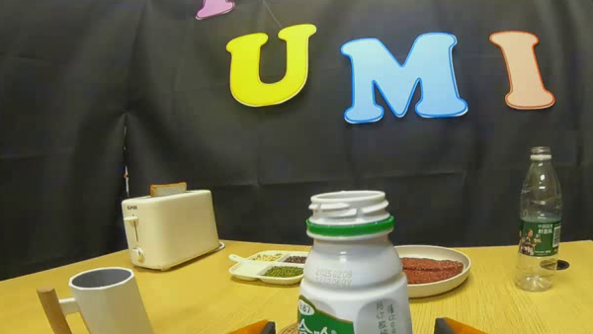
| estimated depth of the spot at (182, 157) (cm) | 111 |
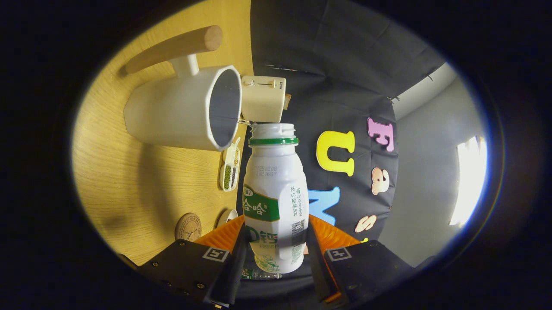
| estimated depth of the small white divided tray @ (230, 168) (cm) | 45 |
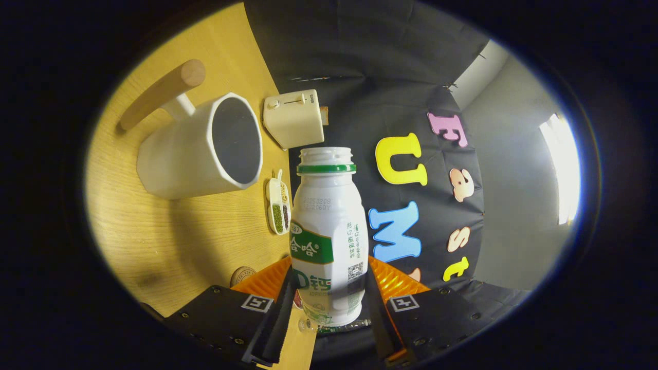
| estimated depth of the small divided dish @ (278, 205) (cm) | 45 |
